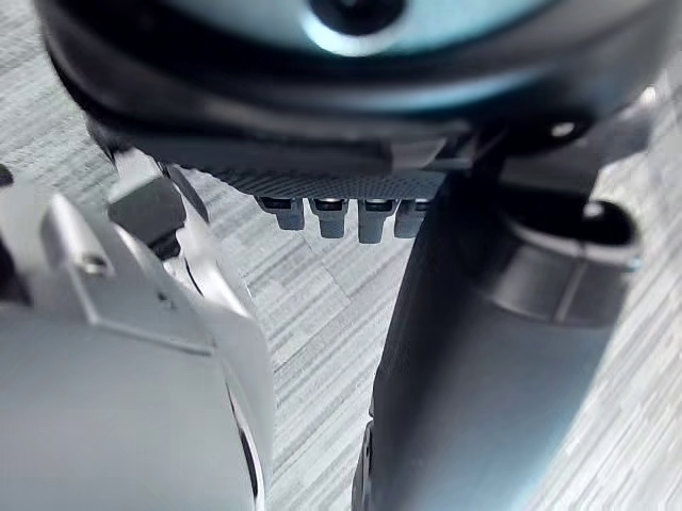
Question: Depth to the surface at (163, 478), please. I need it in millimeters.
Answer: 97 mm

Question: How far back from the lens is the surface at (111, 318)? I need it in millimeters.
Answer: 111 mm

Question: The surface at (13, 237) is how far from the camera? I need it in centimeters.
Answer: 11.4 cm

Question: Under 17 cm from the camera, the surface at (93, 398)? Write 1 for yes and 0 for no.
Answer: 1

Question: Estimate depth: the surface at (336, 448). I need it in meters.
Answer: 0.706 m

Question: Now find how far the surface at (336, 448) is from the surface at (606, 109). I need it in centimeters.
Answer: 78.7 cm

